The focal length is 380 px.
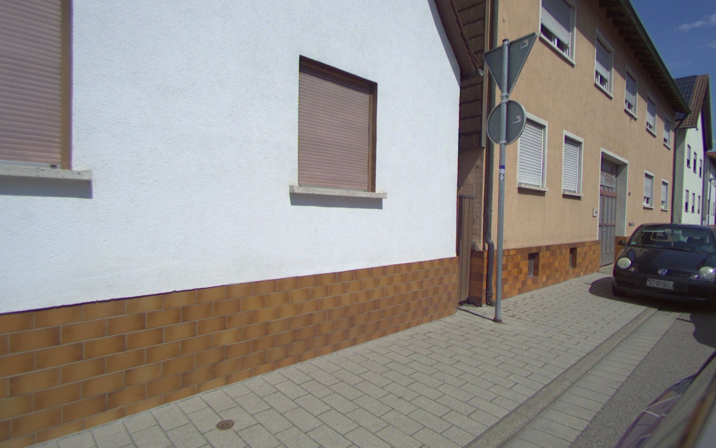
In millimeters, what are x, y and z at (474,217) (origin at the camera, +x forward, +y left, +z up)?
(6316, -1896, 99)

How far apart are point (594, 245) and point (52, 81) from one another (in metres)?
11.5

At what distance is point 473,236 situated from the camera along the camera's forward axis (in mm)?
6349

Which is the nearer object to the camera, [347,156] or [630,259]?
[347,156]

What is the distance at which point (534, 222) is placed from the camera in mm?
7723

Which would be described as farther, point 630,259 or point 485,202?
point 630,259

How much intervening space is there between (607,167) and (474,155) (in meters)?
8.23

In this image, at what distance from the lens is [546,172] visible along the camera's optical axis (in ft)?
26.6

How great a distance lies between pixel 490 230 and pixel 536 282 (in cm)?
225

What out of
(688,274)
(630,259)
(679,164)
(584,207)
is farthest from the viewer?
(679,164)

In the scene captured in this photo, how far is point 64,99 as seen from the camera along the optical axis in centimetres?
239

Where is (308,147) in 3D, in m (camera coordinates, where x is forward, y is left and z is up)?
(3.78, 0.49, 0.73)

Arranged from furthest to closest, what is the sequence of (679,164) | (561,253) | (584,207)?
1. (679,164)
2. (584,207)
3. (561,253)

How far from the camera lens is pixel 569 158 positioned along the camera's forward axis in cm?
922

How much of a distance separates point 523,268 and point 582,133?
4.55 metres

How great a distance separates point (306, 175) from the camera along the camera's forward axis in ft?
12.4

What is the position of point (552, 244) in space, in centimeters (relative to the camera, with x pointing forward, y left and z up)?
(823, -413, -42)

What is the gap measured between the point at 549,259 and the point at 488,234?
265 centimetres

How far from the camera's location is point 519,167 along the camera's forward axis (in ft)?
23.5

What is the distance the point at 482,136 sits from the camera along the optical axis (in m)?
6.15

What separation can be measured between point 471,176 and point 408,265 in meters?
2.44

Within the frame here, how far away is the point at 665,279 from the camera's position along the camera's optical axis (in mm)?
6807

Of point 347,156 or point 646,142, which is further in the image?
point 646,142
